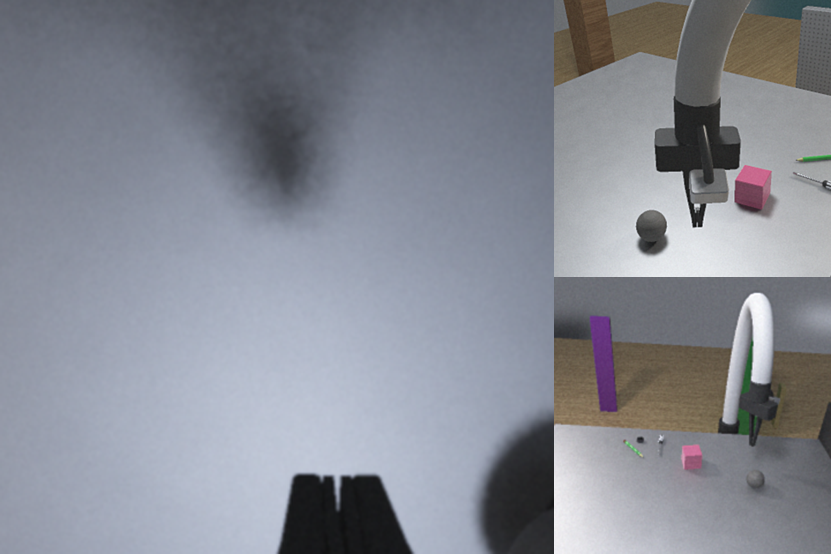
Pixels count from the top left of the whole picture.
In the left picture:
How far off is pixel (67, 200) from whoever took this picture in cm?
=> 21.5
Work out how far pixel (94, 22) is from the camera's viewpoint. Answer in cm.
=> 20.3
How far from the camera would you say pixel (124, 74) is in cm?
=> 20.7
